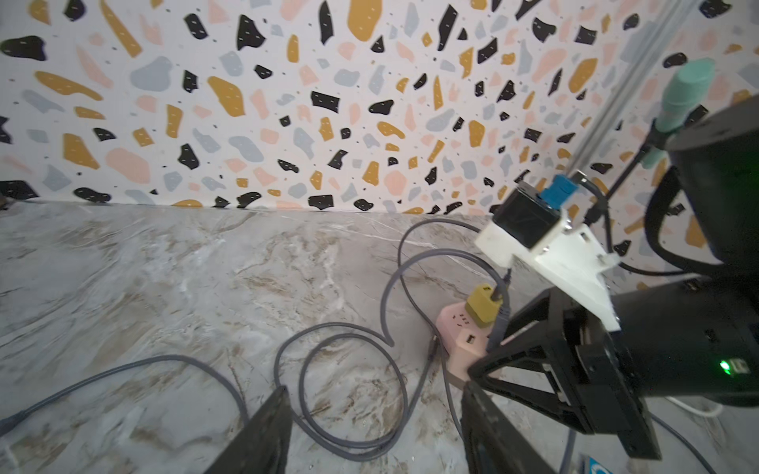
Operator: Sideways, where's the pink power strip near (452, 324) compared to the fingertips?
(A) right by 4 inches
(B) left by 4 inches
Robot: A
Operator: How deep is the pink power strip near (452, 324) relative to the fingertips, in the gripper's pointing direction?
(A) 6 inches
(B) 14 inches
(C) 9 inches
Robot: C
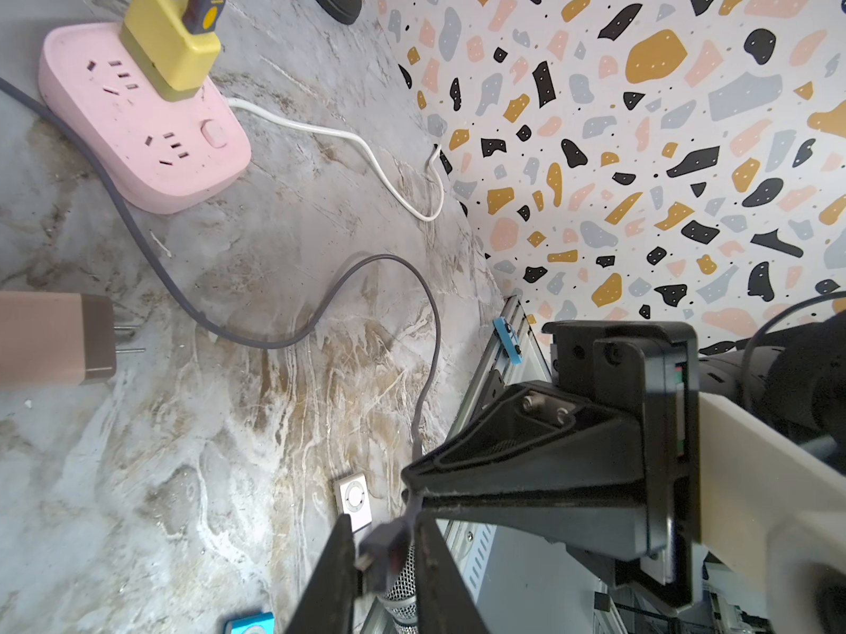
Operator: Sideways, where's the yellow charger near (173, 49) compared to the fingertips?
(A) right by 5 inches
(B) left by 5 inches
Robot: B
Operator: How deep is the yellow charger near (173, 49) relative to the fingertips, in the gripper's pointing direction?
(A) 3 inches
(B) 7 inches
(C) 2 inches
(D) 16 inches
Robot: B
